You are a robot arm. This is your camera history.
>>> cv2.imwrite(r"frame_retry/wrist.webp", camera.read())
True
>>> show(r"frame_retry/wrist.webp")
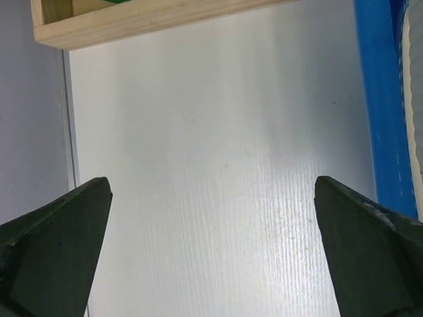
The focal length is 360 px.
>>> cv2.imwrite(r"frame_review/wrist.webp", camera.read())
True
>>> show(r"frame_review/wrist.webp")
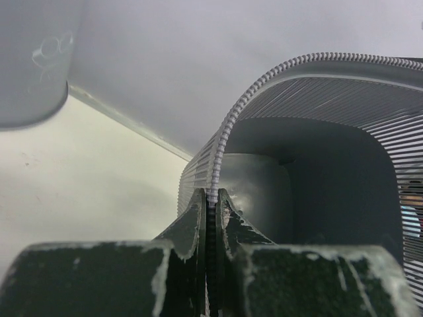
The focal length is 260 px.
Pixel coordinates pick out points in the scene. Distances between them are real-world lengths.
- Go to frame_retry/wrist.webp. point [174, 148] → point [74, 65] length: 161 mm.
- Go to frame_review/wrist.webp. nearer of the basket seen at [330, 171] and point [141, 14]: The basket seen at [330, 171].
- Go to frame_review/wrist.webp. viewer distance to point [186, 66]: 529 mm.
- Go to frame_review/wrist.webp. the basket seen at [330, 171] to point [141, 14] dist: 416 mm.
